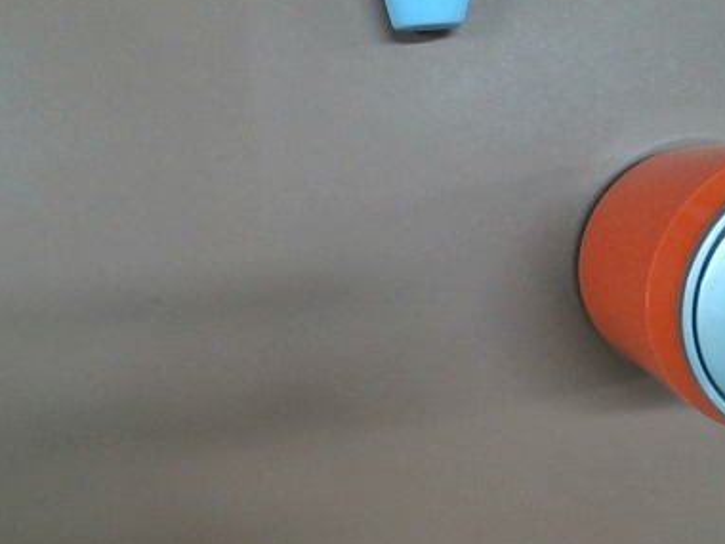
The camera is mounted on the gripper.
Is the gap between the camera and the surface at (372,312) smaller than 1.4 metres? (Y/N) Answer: Y.
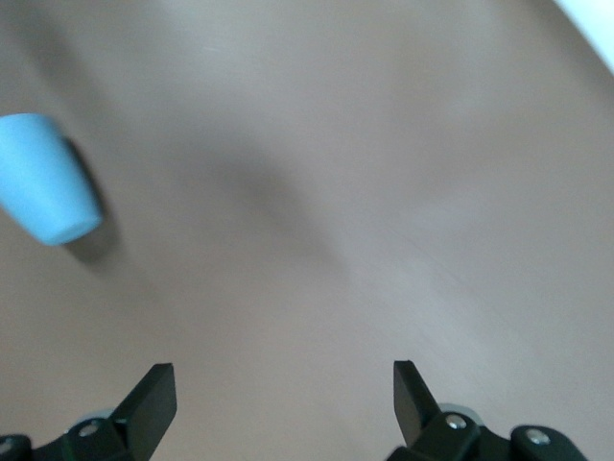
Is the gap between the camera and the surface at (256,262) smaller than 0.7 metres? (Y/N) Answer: Y.
